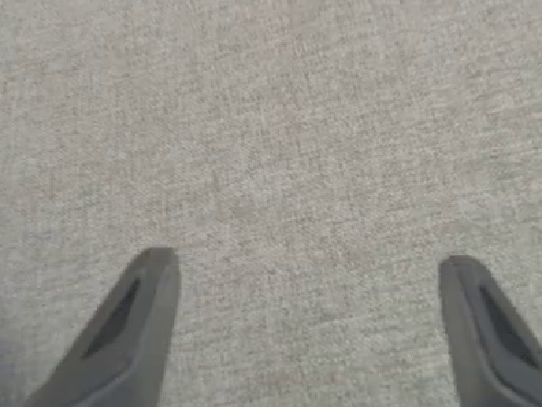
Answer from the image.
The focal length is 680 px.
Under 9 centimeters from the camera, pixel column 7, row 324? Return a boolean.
false
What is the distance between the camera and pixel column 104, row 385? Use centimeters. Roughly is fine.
8 centimeters from the camera.
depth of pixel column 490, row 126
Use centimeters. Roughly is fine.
It's about 15 centimeters away.
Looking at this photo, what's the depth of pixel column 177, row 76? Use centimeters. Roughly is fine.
19 centimeters.
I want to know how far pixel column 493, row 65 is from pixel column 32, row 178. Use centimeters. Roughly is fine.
About 12 centimeters.
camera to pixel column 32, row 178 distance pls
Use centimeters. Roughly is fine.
18 centimeters from the camera.
